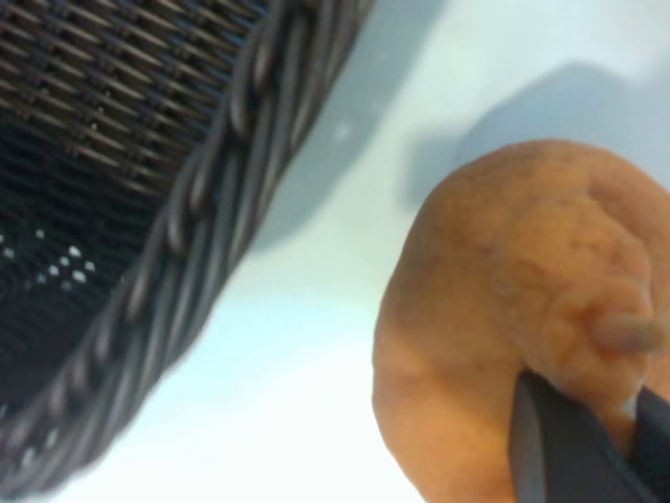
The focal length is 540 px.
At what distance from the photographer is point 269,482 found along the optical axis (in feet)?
0.609

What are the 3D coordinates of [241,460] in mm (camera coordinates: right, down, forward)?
(-33, 76, 187)

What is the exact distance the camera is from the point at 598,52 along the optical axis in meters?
0.159

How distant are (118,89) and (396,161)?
3.71 inches

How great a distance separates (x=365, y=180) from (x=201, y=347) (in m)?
0.080

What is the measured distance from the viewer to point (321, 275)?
0.177 m

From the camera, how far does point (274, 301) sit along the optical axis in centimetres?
18.1

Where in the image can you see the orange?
[491,305]

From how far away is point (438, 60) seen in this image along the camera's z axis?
0.166 metres

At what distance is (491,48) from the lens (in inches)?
6.44

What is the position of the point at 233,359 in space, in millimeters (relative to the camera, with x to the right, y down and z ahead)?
(-36, 41, 185)

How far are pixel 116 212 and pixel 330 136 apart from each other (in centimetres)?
7.7

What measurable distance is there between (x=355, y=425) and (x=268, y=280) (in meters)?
0.056

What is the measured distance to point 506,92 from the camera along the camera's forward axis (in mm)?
164

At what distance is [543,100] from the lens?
0.162 metres
